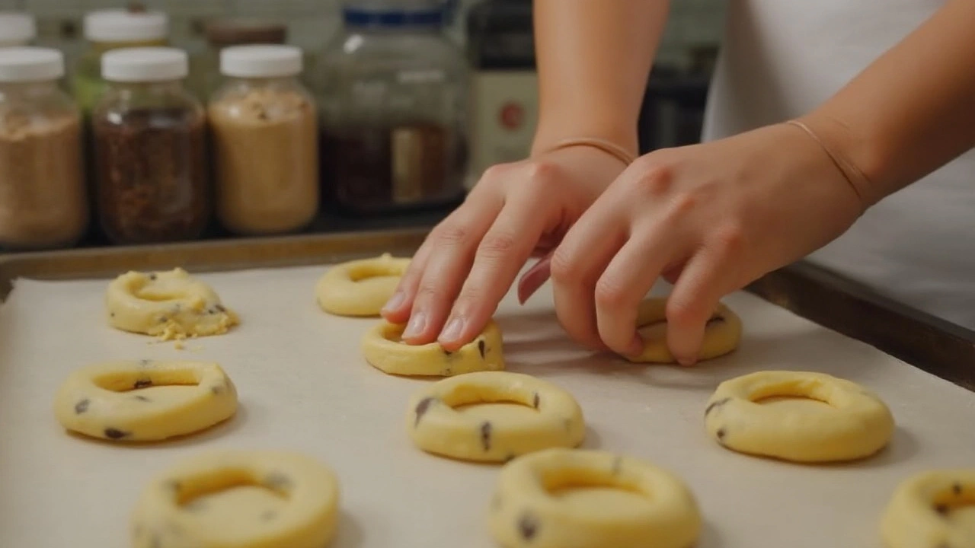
How far back from the lens is the flattened dough ring at (797, 427)?

82.3 centimeters

How far back from the lens is the glass jar at (150, 149)?

114.3 centimeters

How far back from the lens is the thin gold bracelet at (597, 144)?

100.3 centimeters

